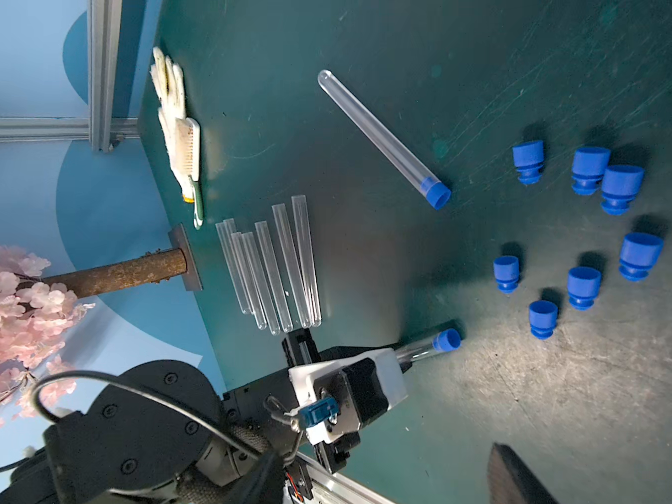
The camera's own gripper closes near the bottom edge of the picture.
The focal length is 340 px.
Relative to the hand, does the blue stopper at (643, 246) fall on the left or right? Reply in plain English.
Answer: Horizontally, the blue stopper at (643, 246) is offset from the gripper to the right.
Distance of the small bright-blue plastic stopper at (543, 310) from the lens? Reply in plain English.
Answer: Relative to the camera, the small bright-blue plastic stopper at (543, 310) sits at a depth of 0.20 m.
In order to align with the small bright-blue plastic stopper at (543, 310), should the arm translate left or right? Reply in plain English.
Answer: To bring the tool in line with the small bright-blue plastic stopper at (543, 310), nudge it right.
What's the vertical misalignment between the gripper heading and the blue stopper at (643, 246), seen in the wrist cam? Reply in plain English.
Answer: The TCP, moving up or down in the tool frame to center on the blue stopper at (643, 246), needs to go 0.03 m up.
